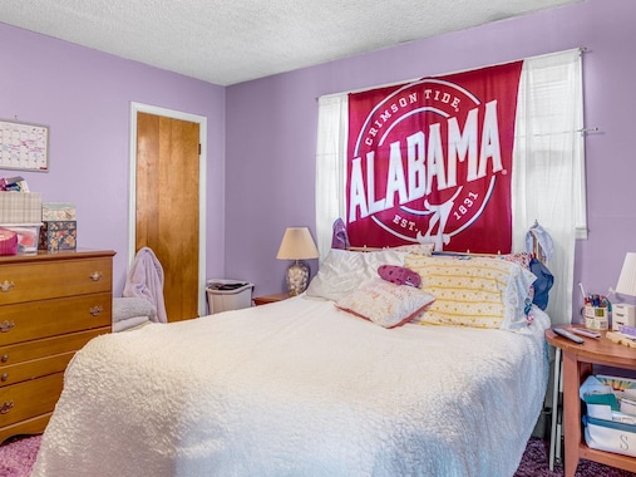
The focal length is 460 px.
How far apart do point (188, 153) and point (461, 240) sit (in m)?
2.46

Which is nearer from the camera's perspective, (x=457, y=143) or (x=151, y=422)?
(x=151, y=422)

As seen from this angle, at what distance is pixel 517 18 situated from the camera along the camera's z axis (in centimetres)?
283

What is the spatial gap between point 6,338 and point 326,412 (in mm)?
2107

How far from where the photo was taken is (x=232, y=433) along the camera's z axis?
1.38m

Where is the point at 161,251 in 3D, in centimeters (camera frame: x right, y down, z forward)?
(-134, 11, 389)

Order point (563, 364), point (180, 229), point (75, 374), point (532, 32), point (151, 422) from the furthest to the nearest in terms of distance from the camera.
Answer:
point (180, 229) > point (532, 32) > point (563, 364) > point (75, 374) > point (151, 422)

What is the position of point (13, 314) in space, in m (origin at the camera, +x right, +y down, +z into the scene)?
(-1.69, 0.42, 2.52)

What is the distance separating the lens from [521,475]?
7.37ft

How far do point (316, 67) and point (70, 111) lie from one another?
1897 mm

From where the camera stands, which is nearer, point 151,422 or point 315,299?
point 151,422

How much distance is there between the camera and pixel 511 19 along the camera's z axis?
2850 millimetres

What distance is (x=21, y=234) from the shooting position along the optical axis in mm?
2689

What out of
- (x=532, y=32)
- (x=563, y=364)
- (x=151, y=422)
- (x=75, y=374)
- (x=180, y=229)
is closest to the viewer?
(x=151, y=422)

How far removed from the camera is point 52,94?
10.2ft

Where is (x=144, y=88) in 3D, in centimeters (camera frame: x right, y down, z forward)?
(-141, -122, 368)

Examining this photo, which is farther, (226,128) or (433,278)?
(226,128)

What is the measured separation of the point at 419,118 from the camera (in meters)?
3.19

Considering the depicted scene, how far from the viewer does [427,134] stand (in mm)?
3150

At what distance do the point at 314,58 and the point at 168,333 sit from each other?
245 cm

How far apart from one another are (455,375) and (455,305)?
2.77ft

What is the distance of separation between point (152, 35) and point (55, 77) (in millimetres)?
737

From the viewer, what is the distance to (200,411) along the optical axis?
1474mm
